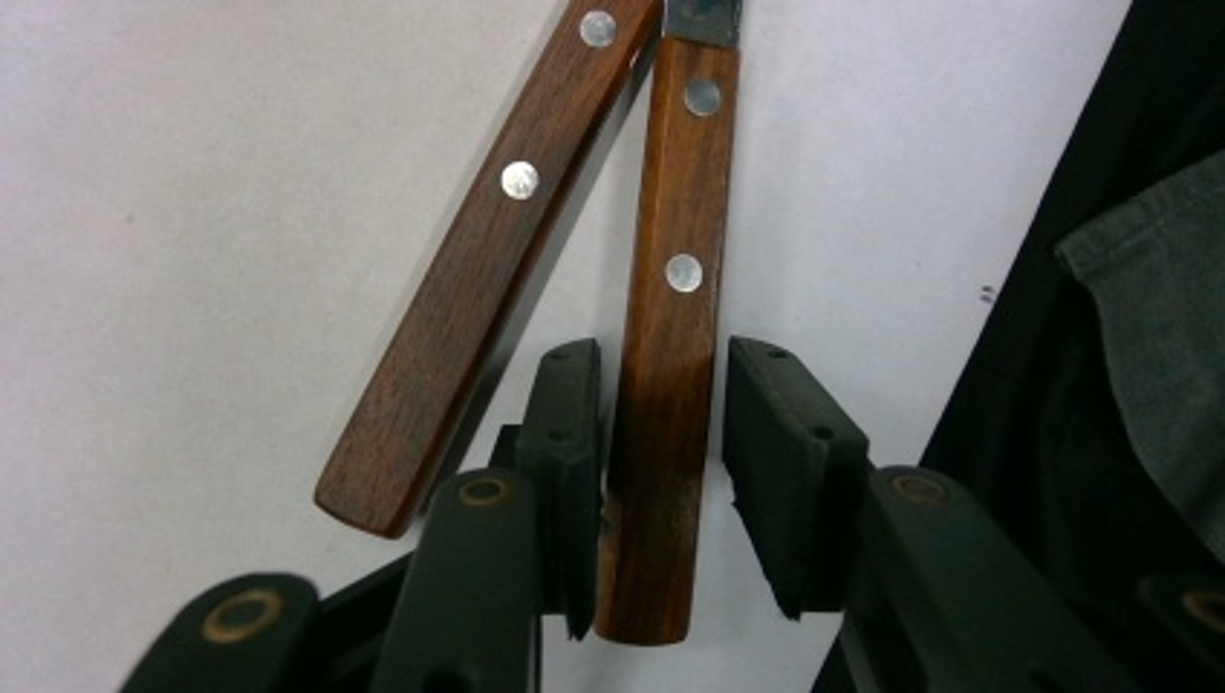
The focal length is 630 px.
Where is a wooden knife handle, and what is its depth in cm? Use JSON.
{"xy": [651, 500], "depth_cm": 9.0}
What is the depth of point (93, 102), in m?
0.107
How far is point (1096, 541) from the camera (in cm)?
17.2
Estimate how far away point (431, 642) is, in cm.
4.6
